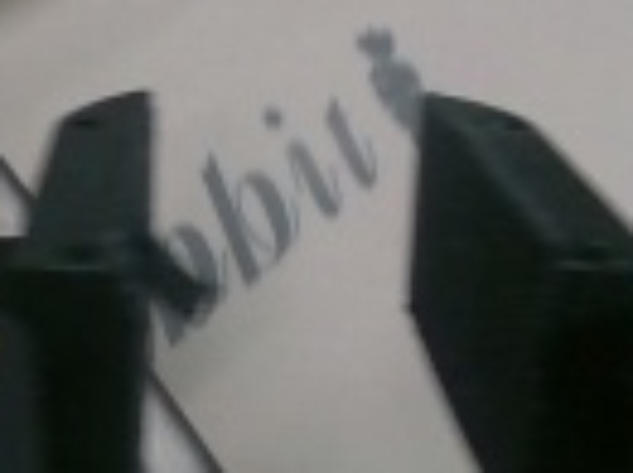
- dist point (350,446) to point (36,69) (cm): 6.5
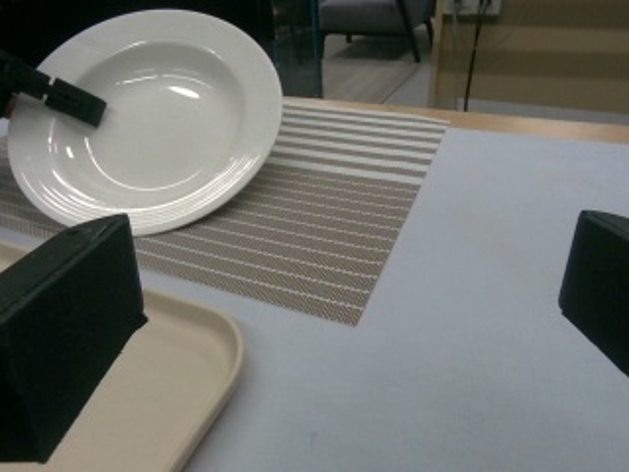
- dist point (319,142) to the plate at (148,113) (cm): 15.3
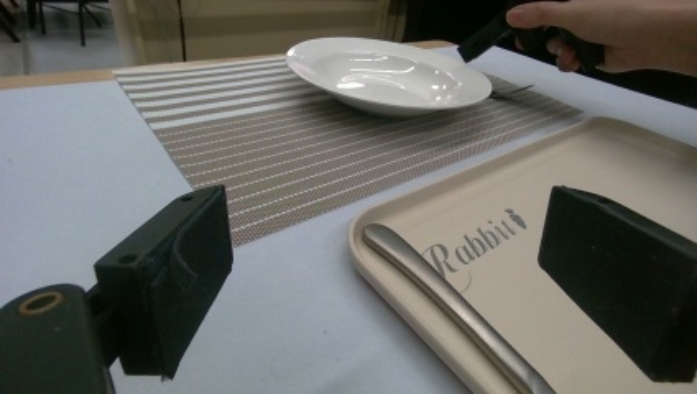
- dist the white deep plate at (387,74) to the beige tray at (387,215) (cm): 26.7
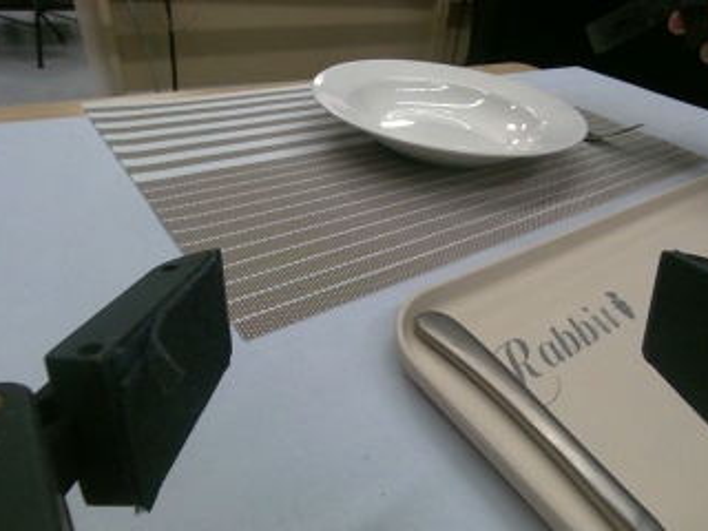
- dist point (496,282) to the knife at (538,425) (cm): 8.6
